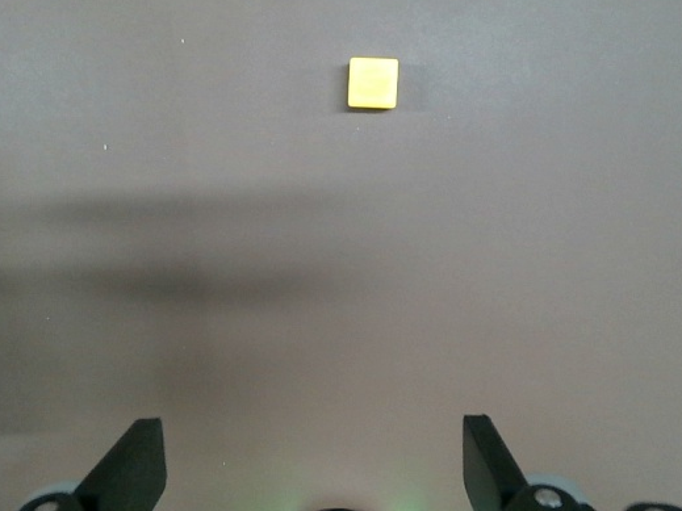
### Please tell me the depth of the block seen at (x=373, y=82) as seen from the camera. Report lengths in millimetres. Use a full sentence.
The z-distance from the camera to the block seen at (x=373, y=82) is 532 mm.

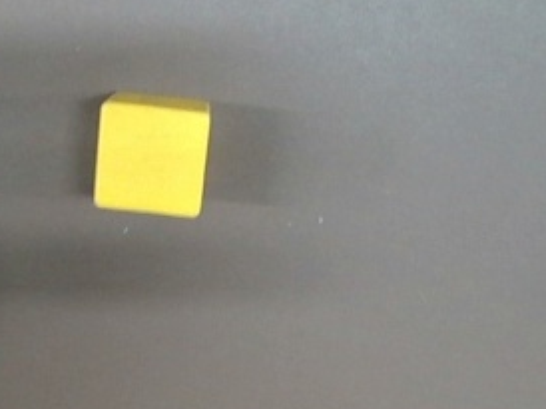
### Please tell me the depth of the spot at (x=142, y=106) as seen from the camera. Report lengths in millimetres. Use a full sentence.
The z-distance from the camera to the spot at (x=142, y=106) is 362 mm.

